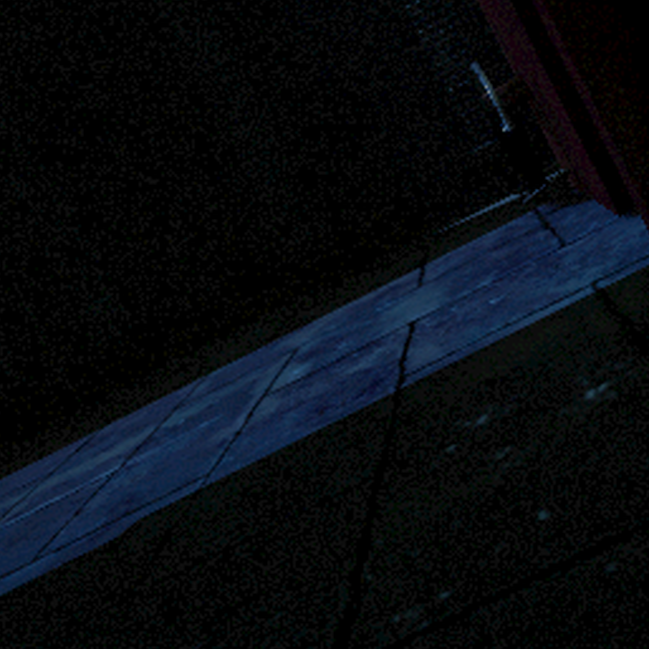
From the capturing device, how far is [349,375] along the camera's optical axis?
187cm

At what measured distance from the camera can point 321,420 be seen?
1.65m

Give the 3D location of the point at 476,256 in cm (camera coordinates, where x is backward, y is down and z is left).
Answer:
(-239, -21, -46)

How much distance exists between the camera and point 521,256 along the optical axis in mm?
2062

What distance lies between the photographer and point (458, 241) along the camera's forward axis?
2.83 m

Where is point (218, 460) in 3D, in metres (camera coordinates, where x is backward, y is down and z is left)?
(-1.79, 0.26, 0.20)

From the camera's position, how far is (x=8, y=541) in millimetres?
2145

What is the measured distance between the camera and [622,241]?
5.48 feet

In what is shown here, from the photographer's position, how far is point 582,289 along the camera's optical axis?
1.51m

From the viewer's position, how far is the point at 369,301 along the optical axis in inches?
103

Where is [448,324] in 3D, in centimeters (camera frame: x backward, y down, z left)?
(-182, -1, -28)

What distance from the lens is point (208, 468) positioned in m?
1.78
